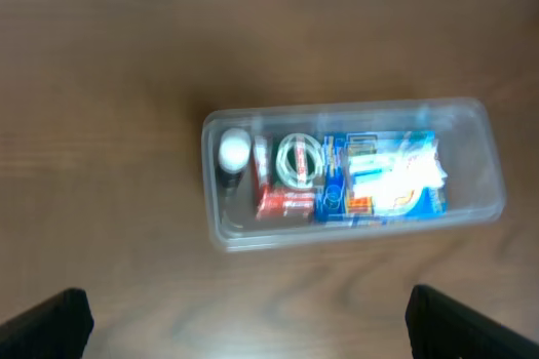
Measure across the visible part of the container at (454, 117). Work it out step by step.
Actual size ≈ 32.1 cm
Opposite edges: (204, 183), (497, 155)
Size in pixels = √((497 − 204)² + (183 − 155)²) = 294 px
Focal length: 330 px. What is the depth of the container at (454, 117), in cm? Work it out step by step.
Depth = focal length × actual size ÷ size in pixels = 330 × 32.1 ÷ 294 = 36.0 cm
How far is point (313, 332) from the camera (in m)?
0.405
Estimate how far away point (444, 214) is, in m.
0.422
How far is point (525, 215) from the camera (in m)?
0.463
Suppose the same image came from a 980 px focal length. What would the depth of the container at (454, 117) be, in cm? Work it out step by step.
Depth = focal length × actual size ÷ size in pixels = 980 × 32.1 ÷ 294 = 107.0 cm
